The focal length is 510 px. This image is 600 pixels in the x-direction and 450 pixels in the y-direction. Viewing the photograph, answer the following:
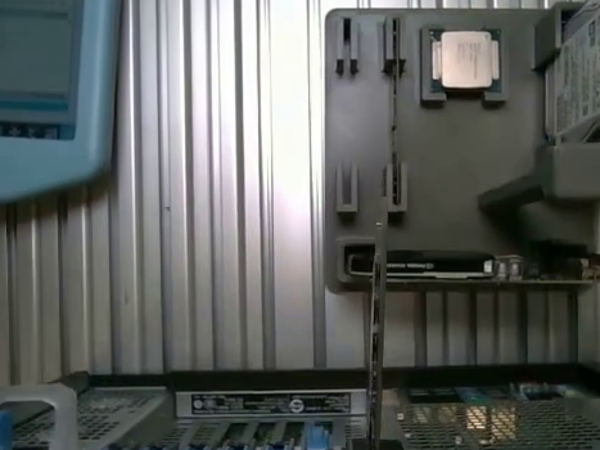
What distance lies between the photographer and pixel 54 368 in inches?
15.64

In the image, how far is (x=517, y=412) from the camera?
0.987 feet

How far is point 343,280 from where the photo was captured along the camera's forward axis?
0.349 metres

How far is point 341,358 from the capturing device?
385mm

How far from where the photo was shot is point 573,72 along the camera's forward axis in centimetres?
33.2

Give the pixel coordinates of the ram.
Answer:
(377, 323)

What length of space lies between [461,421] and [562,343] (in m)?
0.143

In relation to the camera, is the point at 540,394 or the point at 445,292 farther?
the point at 445,292

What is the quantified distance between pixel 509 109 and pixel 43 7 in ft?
1.157

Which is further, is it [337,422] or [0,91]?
[0,91]

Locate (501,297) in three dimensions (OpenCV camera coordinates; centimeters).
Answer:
(15.8, 5.7, 38.4)

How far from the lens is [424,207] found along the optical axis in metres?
0.383

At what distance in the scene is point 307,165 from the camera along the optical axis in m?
0.399

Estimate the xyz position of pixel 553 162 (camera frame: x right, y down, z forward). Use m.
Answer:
(0.128, -0.032, 0.249)

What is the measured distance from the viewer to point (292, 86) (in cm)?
40.5

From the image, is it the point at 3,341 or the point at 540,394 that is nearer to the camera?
the point at 540,394

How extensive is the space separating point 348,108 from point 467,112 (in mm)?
91

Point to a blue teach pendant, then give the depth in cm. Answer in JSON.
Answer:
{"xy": [14, 66], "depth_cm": 38.6}

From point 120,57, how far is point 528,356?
0.397 metres
